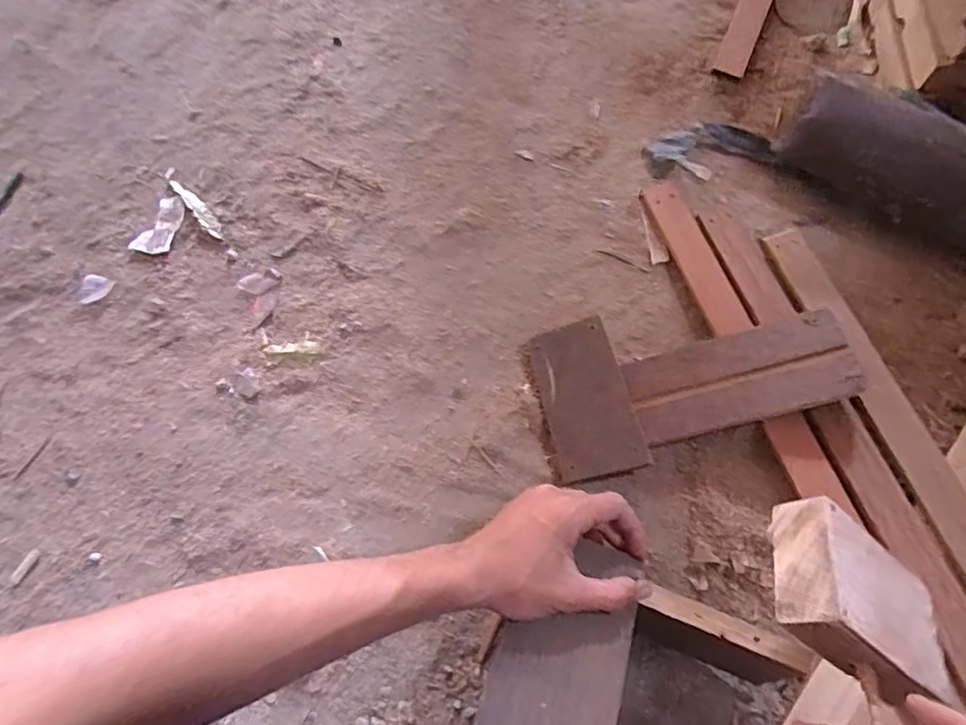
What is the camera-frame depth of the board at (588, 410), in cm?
50.9
